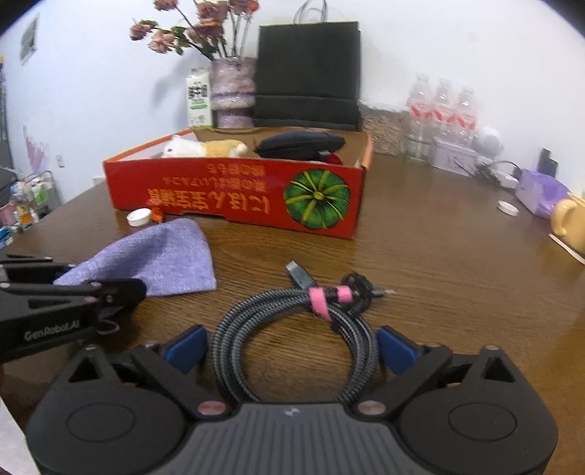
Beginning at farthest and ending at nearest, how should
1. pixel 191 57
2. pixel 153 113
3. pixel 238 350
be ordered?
1. pixel 153 113
2. pixel 191 57
3. pixel 238 350

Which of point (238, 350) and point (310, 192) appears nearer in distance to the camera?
point (238, 350)

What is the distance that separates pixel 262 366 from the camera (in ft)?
0.478

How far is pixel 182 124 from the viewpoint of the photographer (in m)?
0.802

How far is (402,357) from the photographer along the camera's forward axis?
0.351 feet

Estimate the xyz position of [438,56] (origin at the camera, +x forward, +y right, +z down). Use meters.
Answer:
(0.470, 0.373, -0.534)

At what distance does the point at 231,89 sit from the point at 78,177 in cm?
118.2

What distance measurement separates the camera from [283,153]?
274 millimetres

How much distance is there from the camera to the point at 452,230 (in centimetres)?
28.4

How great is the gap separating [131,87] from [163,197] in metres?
0.907

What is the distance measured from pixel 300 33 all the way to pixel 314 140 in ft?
1.493

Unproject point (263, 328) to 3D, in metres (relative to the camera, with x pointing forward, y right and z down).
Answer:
(0.165, -0.018, 0.040)

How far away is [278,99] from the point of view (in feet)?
1.897

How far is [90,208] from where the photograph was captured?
1.126 feet

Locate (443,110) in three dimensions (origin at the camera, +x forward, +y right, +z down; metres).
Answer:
(0.517, 0.371, -0.379)

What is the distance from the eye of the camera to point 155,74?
70.9 centimetres

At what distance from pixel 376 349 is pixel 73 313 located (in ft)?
0.501

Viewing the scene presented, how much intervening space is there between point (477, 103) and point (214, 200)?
70.8 centimetres

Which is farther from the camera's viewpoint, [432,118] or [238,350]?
[432,118]

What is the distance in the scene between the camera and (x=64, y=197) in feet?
4.143

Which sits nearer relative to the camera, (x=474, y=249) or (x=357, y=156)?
(x=474, y=249)

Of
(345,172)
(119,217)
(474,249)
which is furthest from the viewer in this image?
(119,217)

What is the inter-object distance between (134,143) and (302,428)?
3.919 ft
